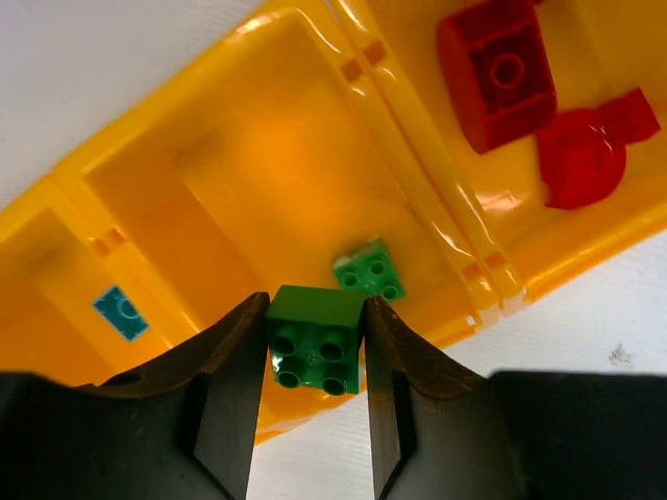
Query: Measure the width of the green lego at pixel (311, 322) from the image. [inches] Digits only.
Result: 1.2
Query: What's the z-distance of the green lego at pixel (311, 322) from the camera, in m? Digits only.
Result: 0.124
